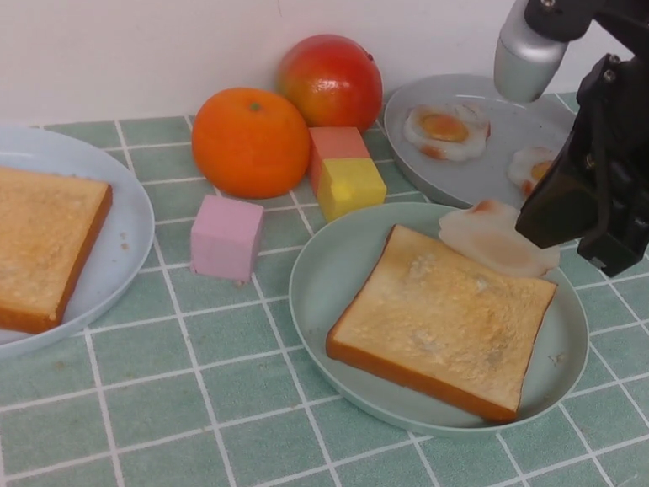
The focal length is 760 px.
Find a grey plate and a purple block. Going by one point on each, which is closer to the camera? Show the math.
Grey plate: at (462, 183), depth: about 60.7 cm
Purple block: at (226, 227), depth: about 45.7 cm
Depths: 45.7 < 60.7
Closer to the camera: purple block
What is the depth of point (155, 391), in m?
0.415
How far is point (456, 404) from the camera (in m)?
0.439
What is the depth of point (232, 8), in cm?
53.8
